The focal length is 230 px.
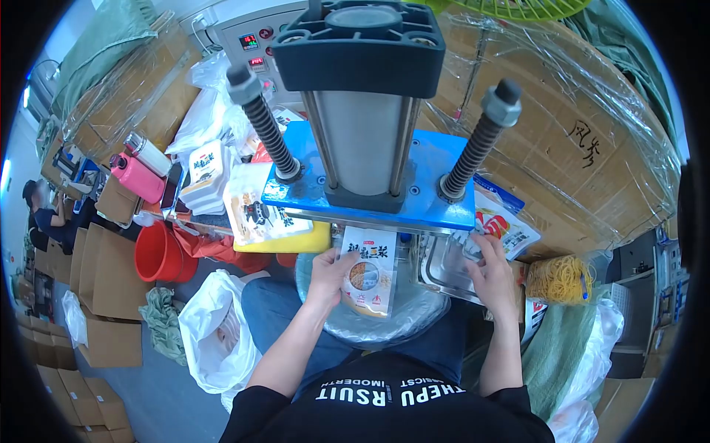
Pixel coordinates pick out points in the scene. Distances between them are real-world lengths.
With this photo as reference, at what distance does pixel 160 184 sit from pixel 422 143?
0.768 m

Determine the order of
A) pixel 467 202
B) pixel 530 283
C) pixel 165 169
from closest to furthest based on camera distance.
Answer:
pixel 467 202 → pixel 530 283 → pixel 165 169

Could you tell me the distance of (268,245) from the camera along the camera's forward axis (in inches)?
17.10

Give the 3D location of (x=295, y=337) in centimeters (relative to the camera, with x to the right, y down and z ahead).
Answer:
(-8.3, 18.6, 31.2)

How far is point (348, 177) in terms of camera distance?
0.615 feet

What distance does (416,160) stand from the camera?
0.241 meters

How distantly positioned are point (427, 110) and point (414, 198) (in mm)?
184

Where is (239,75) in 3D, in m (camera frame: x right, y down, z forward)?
(-0.074, -0.095, 0.118)

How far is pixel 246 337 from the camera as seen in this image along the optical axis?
1.915ft

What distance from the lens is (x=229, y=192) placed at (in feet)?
1.313

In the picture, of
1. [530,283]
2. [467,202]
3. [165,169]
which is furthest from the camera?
[165,169]

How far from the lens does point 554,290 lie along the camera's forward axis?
0.247 metres

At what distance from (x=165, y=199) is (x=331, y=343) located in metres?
0.640

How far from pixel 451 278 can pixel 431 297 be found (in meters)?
0.109

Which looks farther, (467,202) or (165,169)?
(165,169)

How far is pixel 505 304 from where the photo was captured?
26.1cm

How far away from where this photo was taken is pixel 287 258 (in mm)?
710

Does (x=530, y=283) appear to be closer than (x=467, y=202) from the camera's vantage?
No

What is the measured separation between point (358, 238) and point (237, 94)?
309 mm

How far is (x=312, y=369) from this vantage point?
0.412 metres

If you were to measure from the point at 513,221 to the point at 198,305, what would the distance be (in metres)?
0.947

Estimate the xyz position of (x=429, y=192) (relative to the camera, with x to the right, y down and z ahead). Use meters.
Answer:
(0.084, -0.026, 0.227)
